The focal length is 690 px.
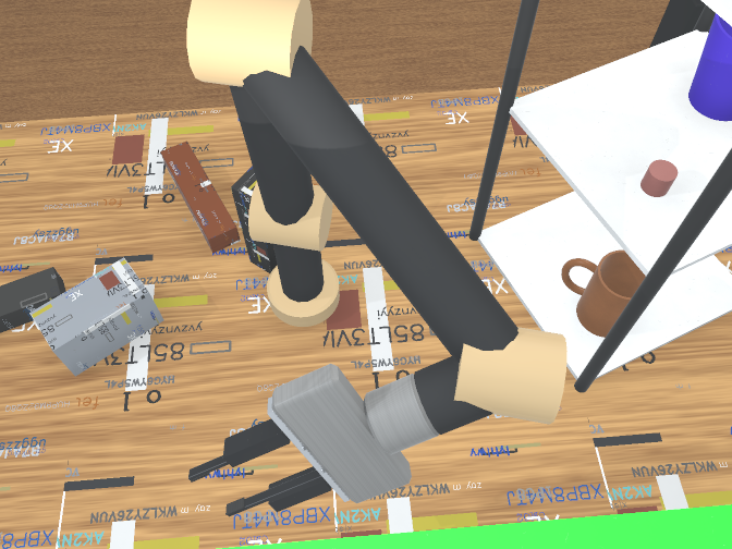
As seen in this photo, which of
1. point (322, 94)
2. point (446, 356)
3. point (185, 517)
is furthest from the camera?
point (446, 356)

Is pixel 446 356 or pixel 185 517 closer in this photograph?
pixel 185 517

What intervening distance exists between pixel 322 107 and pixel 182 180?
1.742ft

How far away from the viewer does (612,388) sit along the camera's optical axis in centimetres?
86.4

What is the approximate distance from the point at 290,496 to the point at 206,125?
675 millimetres

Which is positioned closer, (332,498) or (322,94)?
(322,94)

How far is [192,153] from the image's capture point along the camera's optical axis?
1.02 metres

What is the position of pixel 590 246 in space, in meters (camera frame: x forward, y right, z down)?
(0.965, 0.312, -0.039)

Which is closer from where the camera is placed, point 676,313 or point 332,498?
point 332,498

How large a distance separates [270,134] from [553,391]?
315mm

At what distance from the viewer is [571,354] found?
0.88 metres

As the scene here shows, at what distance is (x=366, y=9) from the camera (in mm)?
2508

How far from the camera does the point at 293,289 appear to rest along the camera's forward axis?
0.86 meters

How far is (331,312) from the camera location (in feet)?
2.98

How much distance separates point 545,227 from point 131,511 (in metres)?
0.65

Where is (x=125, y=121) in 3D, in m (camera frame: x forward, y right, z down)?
(1.100, -0.386, -0.246)

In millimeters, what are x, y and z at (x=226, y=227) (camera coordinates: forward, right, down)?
(948, -193, -65)

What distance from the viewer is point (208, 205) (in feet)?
3.17

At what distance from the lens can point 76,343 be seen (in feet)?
2.71

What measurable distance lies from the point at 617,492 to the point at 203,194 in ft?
2.16

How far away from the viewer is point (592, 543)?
0.20 meters

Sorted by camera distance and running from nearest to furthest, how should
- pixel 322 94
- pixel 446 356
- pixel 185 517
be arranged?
pixel 322 94, pixel 185 517, pixel 446 356

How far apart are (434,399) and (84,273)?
608 mm
